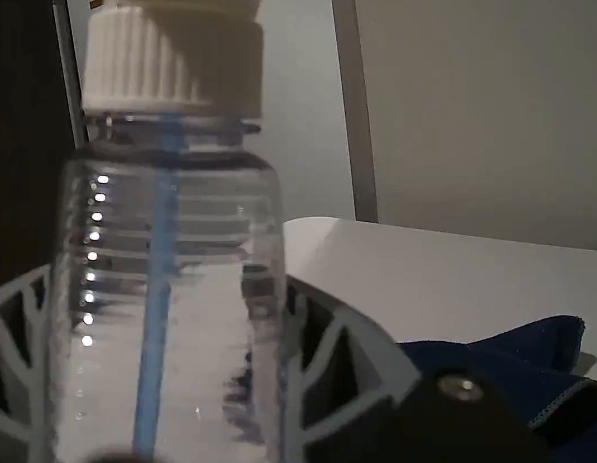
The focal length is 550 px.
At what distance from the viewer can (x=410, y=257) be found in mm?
613

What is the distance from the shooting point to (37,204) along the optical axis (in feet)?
4.21

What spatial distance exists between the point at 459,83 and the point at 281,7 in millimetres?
2185

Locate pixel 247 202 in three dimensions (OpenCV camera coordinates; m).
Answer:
(-0.008, -0.005, 0.098)

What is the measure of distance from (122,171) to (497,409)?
68mm

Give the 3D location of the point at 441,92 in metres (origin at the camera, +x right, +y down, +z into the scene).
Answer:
(0.183, -0.169, 0.699)

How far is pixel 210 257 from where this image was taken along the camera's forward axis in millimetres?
94

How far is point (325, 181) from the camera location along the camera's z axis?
2830mm

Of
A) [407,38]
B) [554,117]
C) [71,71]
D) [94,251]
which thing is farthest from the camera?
[71,71]

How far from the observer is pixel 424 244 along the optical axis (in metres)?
0.65

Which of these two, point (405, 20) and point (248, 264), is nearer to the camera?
point (248, 264)

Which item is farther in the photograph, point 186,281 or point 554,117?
point 554,117

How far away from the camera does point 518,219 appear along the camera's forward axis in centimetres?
68.8

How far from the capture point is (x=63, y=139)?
4.342 feet

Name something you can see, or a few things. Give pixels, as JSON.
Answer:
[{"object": "clear cleaner bottle", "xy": [168, 272]}]

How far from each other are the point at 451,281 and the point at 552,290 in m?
0.09

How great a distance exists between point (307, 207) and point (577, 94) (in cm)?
239.6

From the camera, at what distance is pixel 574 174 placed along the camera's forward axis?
2.056ft
